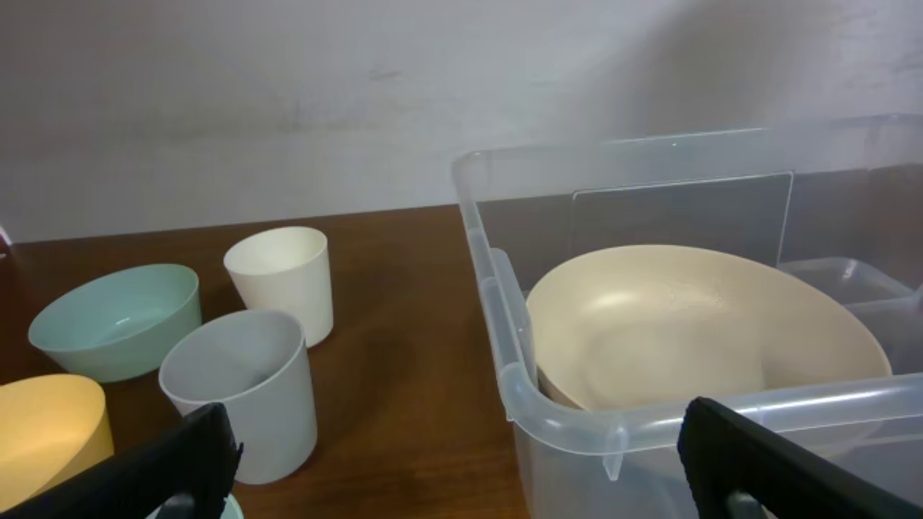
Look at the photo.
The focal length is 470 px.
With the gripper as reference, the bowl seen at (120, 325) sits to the left.
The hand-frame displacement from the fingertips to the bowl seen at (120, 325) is 12.2 inches left, 6.4 inches down and 10.9 inches forward.
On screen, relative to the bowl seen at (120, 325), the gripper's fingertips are lower.
